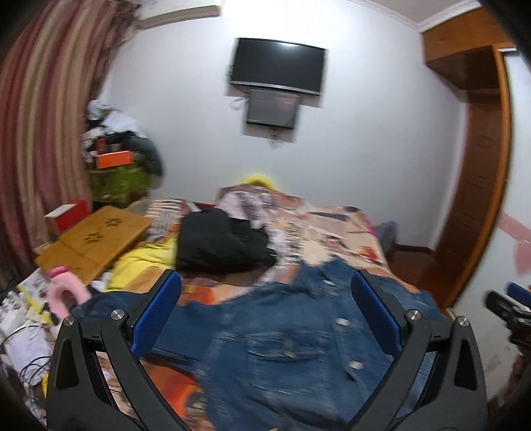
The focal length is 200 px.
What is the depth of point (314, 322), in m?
0.350
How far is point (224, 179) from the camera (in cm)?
167.5
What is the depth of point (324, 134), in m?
1.510
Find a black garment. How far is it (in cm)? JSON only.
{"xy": [214, 243], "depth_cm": 53.2}
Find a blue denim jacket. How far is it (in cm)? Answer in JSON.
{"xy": [286, 356], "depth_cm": 27.5}
